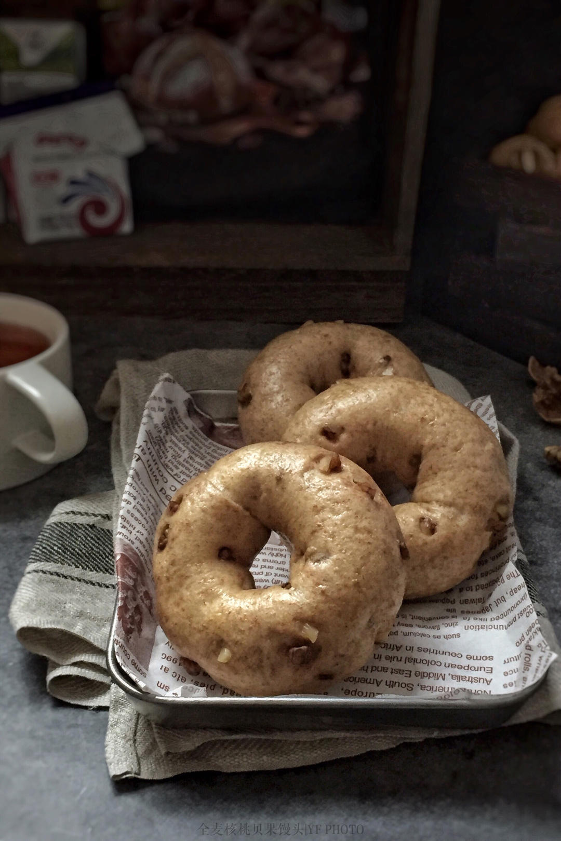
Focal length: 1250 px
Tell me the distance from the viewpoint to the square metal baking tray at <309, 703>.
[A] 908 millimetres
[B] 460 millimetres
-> B
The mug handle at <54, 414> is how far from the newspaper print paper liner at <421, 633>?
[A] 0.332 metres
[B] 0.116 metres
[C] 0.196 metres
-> C
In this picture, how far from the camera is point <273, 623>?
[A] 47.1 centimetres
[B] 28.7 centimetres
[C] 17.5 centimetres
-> A
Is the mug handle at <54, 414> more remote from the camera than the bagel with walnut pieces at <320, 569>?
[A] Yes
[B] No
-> A
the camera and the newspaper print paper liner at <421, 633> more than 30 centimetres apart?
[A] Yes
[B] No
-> A
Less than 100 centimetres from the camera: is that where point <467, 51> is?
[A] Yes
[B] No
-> A
